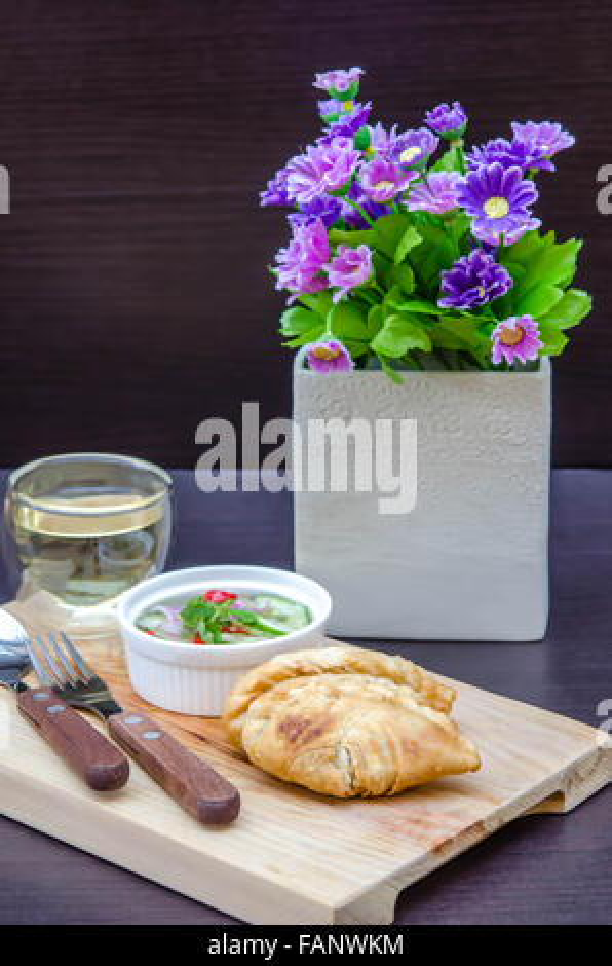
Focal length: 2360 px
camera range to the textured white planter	109.8 cm
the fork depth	97.1 cm
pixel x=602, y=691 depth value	105.9 cm
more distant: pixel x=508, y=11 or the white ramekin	pixel x=508, y=11
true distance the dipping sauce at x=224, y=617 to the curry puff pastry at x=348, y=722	12.1 cm
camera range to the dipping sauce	104.3 cm
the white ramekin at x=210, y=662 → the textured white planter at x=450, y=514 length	14.9 cm
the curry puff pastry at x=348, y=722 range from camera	94.0 cm
